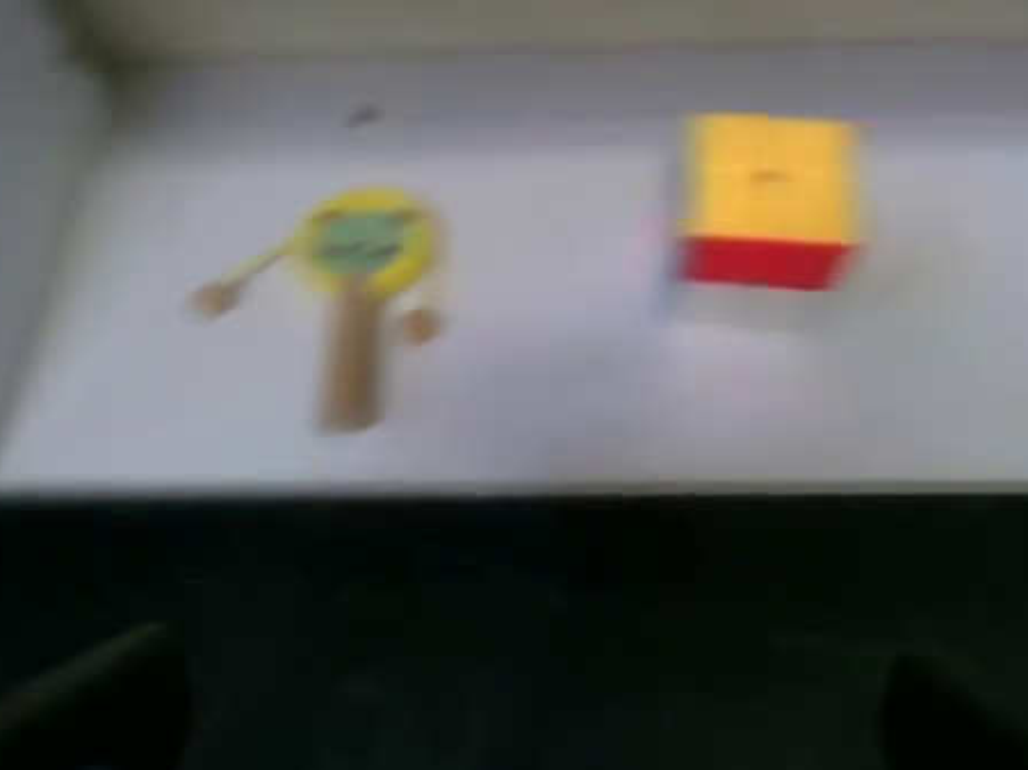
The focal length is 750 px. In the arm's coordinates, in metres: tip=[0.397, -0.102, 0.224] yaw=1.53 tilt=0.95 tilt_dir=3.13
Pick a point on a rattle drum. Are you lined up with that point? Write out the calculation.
Rattle drum: at (356, 272)
Spot straight below the gripper: (566, 736)
Gap right in the picture ≈ -0.083 m
Gap up in the picture ≈ 0.161 m
Picture right, in the arm's axes = (cos(yaw), sin(yaw)) = (cos(1.53), sin(1.53)) = (0.041, 0.999)
Picture up, in the arm's axes = (-sin(yaw), cos(yaw)) = (-0.999, 0.041)
Move = gap right × picture right + gap up × picture up = -0.083 × (0.041, 0.999) + 0.161 × (-0.999, 0.041) = (-0.164, -0.076) m
New position = tip + move = (0.397, -0.102) + (-0.164, -0.076) = (0.233, -0.178) m
Distance to move = √((-0.164)² + (-0.076)²) = 0.181 m
Lined up (within 0.02 m)? 0.181 ≥ 0.02, so no
